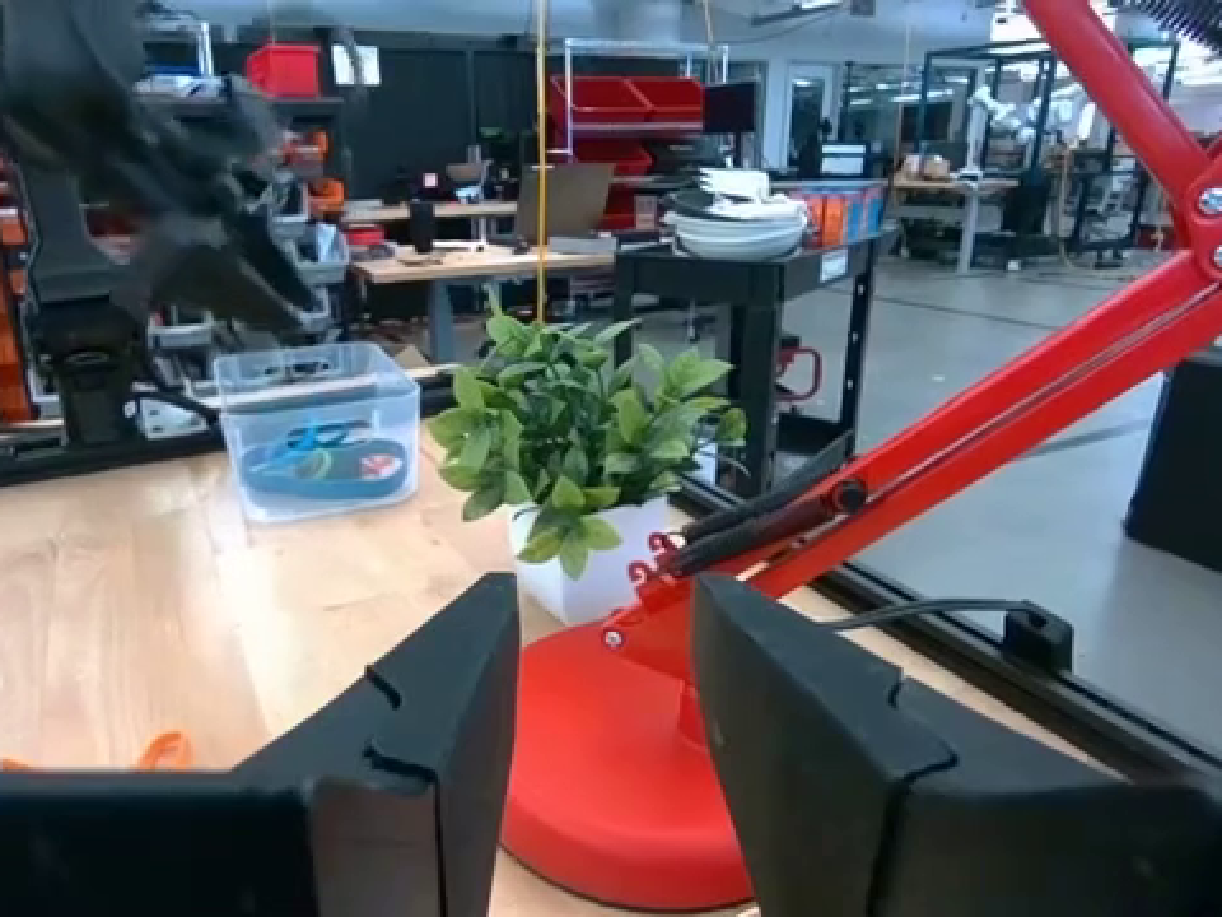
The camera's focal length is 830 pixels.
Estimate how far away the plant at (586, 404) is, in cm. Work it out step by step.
Real size ≈ 11.5 cm
Edges: (465, 506), (652, 350)
Size in the image = √((652 − 465)² + (506 − 350)²) = 244 px
Distance from the camera = focal length × real size / size in the image = 830 × 11.5 / 244 = 39.1 cm
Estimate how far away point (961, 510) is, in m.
2.432
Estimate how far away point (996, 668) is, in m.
0.362
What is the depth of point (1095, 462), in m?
2.757
